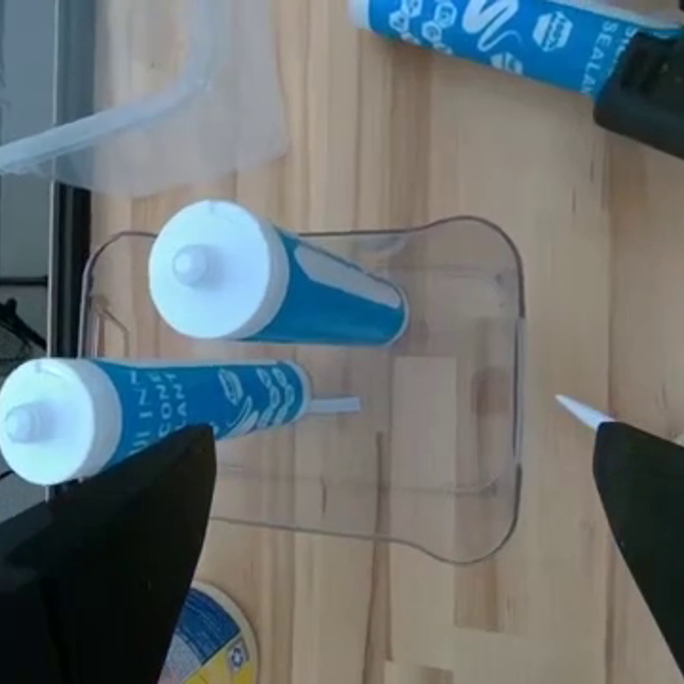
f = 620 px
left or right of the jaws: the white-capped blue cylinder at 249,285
Hmm, left.

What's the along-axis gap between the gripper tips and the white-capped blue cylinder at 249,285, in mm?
About 103 mm, forward only.

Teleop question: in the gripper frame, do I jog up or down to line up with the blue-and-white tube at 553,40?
Move the gripper up.

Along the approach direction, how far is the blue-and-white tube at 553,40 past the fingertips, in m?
Looks like 0.273 m.

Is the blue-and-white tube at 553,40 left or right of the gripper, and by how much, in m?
Around 0.097 m right.

